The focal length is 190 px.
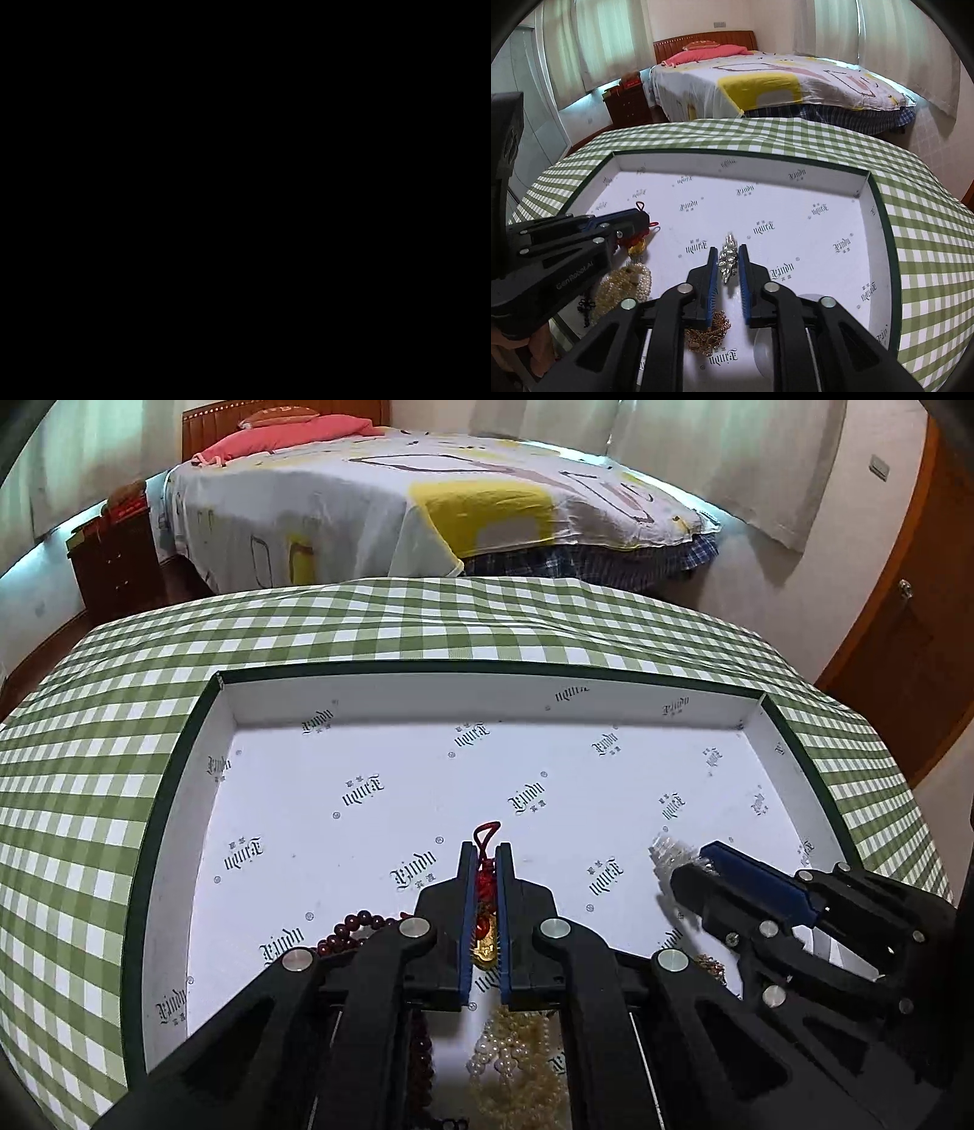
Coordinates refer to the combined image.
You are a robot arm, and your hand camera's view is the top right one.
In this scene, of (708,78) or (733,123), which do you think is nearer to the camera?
(733,123)

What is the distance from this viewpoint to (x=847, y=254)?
129mm

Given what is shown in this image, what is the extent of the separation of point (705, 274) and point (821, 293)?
0.089 metres

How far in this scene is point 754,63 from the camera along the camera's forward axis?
1.848 feet

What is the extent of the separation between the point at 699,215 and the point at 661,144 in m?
0.179

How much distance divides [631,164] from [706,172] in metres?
0.120

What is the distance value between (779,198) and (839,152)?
177mm

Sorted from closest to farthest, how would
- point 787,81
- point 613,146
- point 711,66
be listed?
1. point 613,146
2. point 787,81
3. point 711,66

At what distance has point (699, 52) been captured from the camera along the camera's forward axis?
4.589ft

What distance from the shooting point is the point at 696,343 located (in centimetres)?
9.7

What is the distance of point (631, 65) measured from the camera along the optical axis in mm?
1455

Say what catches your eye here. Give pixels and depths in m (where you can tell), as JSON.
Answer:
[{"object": "gold chain", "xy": [708, 335]}, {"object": "charm", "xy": [637, 245], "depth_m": 0.149}, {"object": "bed", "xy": [763, 81], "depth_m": 0.349}, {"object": "pearl strand", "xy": [627, 283]}, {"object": "silver crystal bracelet", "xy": [729, 261]}, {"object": "nightstand", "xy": [627, 100], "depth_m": 1.526}]

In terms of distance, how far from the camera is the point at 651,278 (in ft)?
0.442

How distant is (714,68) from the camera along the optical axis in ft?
1.583

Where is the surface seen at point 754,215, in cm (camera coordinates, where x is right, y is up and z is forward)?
(2.5, -0.8, 16.7)

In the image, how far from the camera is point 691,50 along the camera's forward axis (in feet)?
4.668

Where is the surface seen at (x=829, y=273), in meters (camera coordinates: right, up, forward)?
(0.080, -0.052, 0.122)

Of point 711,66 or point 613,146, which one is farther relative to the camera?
point 711,66
